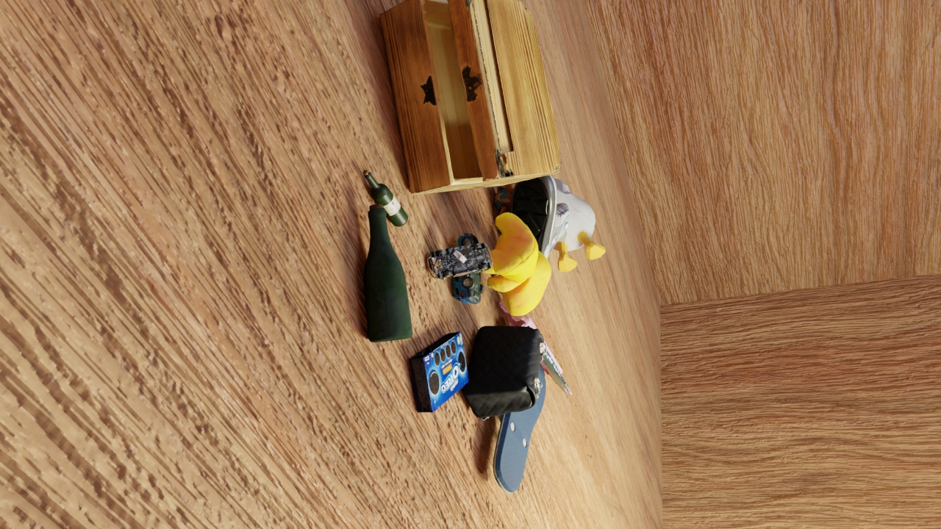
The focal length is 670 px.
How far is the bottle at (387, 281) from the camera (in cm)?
85.3
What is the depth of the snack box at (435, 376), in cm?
99.9
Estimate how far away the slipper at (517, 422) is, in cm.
121.2
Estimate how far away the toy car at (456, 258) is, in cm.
106.8
